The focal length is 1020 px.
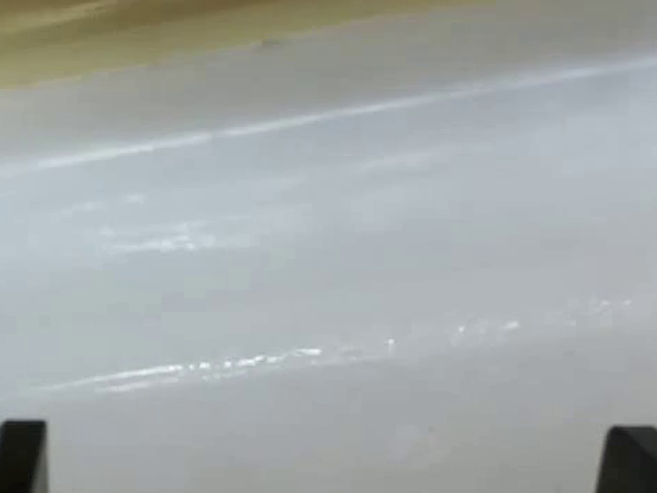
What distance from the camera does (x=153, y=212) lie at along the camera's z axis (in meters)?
0.392

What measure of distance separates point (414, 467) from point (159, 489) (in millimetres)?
96

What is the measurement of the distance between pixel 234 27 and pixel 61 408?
0.212 m

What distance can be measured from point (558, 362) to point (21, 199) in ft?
0.682

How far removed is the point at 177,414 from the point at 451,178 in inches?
5.24

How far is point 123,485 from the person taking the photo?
384 millimetres

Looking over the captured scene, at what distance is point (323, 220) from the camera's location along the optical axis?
0.390m

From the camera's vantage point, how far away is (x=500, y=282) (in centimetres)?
38.9

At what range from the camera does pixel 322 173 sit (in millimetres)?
382

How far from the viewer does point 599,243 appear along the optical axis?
0.390 metres

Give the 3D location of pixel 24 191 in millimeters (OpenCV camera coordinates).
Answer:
(-115, -22, 378)

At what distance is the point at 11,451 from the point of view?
0.135m

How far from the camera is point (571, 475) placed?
38.5 cm

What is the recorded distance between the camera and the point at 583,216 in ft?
1.280

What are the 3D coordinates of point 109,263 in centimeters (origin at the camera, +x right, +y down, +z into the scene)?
(-8.5, 0.6, 39.0)

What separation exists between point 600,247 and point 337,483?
12.6 centimetres

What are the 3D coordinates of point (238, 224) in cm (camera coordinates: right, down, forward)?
(-3.4, -0.8, 39.1)
